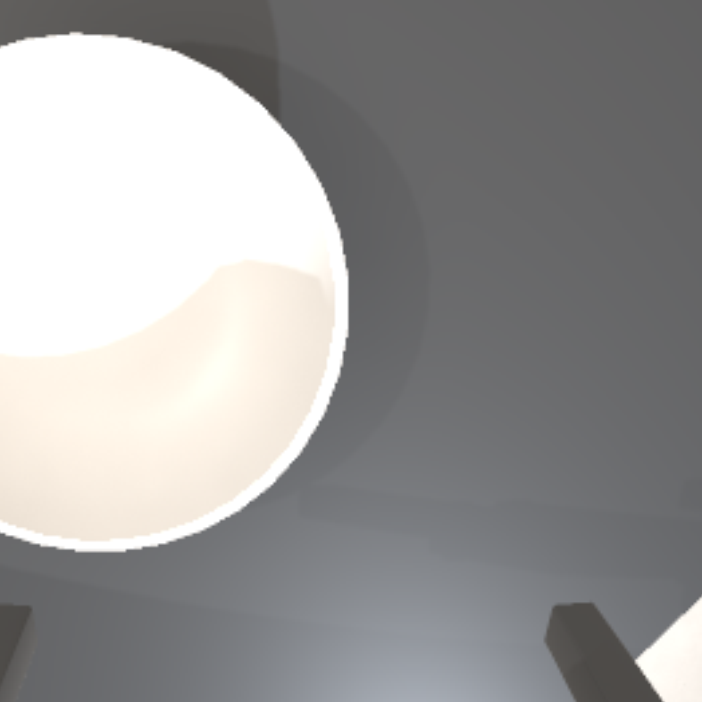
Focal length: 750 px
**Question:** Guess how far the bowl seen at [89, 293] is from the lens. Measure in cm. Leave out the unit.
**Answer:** 17.8

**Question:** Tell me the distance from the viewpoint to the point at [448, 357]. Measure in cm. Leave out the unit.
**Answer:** 20.0

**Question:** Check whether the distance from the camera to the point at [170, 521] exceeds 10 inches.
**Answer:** Nope

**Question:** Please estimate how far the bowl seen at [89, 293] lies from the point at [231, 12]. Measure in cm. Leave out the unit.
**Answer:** 7.8

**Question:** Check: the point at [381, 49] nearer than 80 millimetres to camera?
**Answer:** Nope

